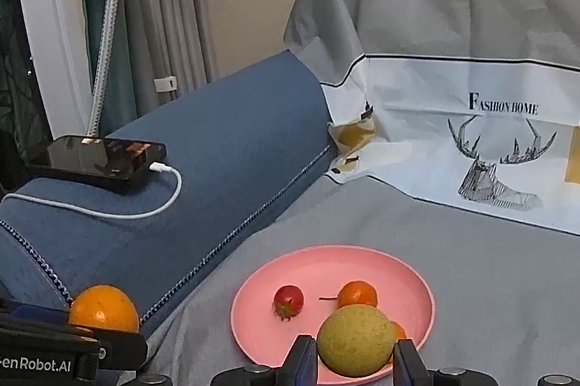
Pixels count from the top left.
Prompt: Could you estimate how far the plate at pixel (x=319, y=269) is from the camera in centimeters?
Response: About 53.6cm

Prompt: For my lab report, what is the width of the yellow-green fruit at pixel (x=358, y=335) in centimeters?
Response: About 2.4cm

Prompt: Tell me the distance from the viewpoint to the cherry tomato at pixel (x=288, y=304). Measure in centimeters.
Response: About 47.2cm

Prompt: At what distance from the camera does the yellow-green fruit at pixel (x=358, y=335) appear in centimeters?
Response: About 14.2cm

